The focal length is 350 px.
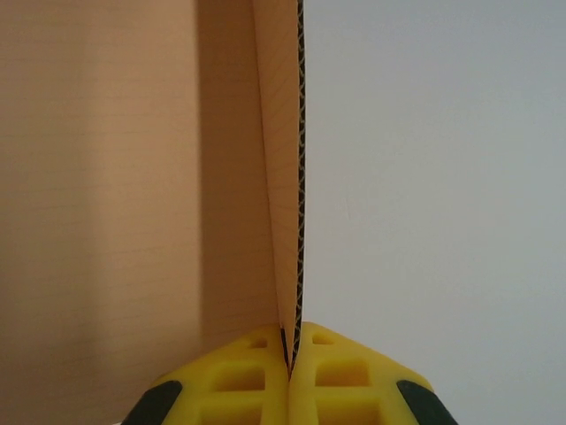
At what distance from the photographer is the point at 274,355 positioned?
7.3 centimetres

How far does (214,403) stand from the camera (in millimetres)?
58

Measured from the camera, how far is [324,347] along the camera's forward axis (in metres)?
0.077

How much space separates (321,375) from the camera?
0.071 m

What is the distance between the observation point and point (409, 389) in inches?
2.37

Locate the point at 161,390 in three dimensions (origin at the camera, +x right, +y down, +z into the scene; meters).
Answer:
(-0.022, 0.032, 0.061)

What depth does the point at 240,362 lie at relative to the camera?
71 mm

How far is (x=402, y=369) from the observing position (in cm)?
6.7

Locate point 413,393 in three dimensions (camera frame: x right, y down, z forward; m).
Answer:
(0.022, 0.031, 0.059)

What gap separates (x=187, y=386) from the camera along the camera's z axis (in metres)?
0.062

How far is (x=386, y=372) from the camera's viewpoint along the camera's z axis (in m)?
0.066
